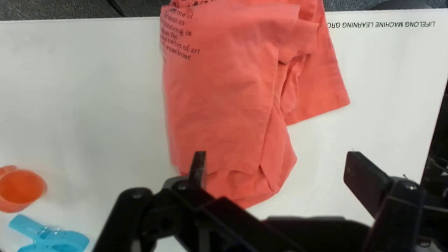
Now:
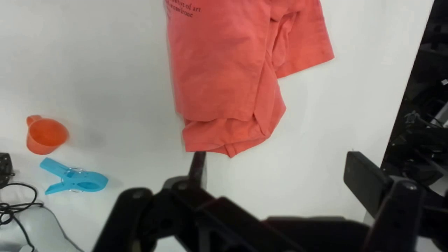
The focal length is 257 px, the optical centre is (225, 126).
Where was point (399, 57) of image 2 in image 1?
[422, 103]
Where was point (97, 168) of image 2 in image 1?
[77, 227]
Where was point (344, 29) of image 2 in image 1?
[359, 72]
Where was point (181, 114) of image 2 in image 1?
[176, 167]
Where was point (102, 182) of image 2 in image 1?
[82, 244]
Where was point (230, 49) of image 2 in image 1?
[233, 93]
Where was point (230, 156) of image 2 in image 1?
hidden
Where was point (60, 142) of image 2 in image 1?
[35, 197]
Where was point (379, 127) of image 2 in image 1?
hidden
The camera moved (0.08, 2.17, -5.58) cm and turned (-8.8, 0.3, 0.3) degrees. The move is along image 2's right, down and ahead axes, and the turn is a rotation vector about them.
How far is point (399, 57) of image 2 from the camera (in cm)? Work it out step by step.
In image 1: (422, 103)
Lens distortion: small
Without the rotation = (422, 103) rotated by (8.8, -0.3, -0.3) degrees = (425, 61)
Disparity in x = 425 − 399 = 26 px
Pixels from centre = 425 − 225 = 200 px
Depth = (focal length × move right − pixels from centre × move ahead) / disparity = (257 × 0.08 − 200 × (-5.58)) / 26 = (20.56 − (-1116)) / 26 = 1136.56 / 26 = 43.7 cm
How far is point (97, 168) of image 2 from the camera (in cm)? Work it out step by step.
In image 1: (77, 227)
Lens distortion: small
Without the rotation = (77, 227) rotated by (8.8, -0.3, -0.3) degrees = (83, 185)
Disparity in y = 185 − 168 = 17 px
Pixels from centre = 185 − 126 = 59 px
Depth = (focal length × move down − pixels from centre × move ahead) / disparity = (257 × 2.17 − 59 × (-5.58)) / 17 = (557.69 − (-329.22)) / 17 = 886.91 / 17 = 52.2 cm
